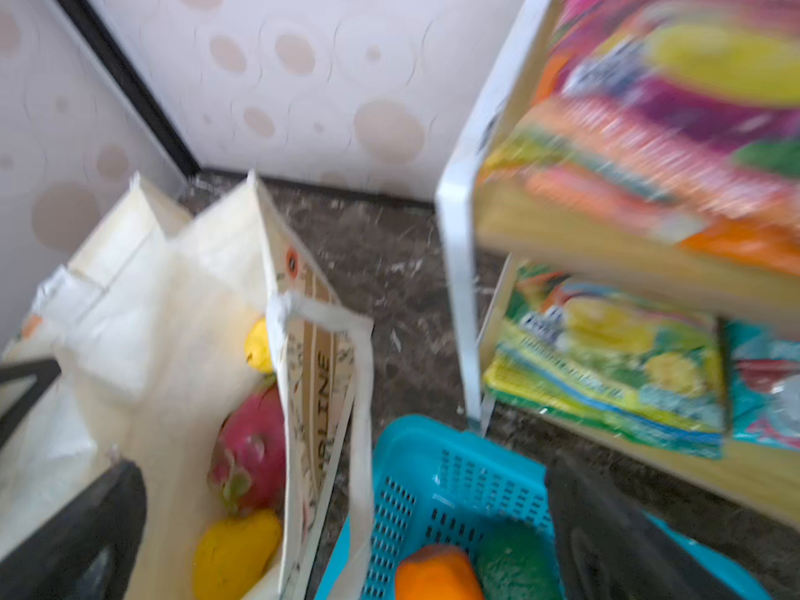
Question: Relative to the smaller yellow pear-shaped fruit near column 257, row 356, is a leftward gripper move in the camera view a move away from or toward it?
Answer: toward

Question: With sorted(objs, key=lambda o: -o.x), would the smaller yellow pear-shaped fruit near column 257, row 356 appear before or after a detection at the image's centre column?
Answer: after

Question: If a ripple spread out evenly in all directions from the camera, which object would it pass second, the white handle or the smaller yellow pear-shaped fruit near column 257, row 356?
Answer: the smaller yellow pear-shaped fruit

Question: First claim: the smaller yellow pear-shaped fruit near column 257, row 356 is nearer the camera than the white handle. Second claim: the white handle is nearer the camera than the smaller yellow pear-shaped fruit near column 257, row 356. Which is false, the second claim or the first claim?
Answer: the first claim

